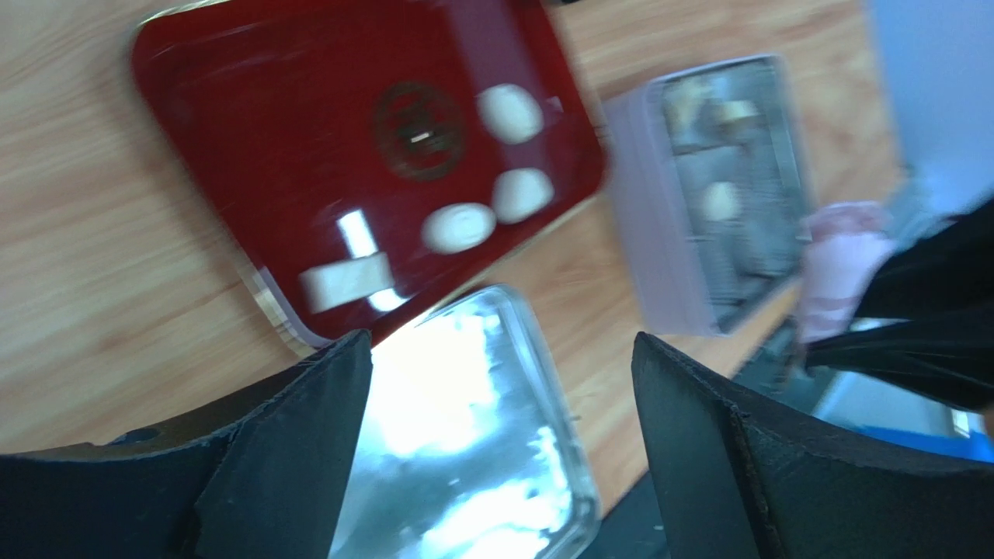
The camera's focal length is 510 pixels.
how far ahead along the gripper direction is the red tray near (281, 82)
(A) 0.019m (B) 0.147m (C) 0.074m (D) 0.037m

(B)

what's the side-to-side gap from the fingers to the red tray near (281, 82)
(A) right by 0.108m (B) left by 0.108m

(B)

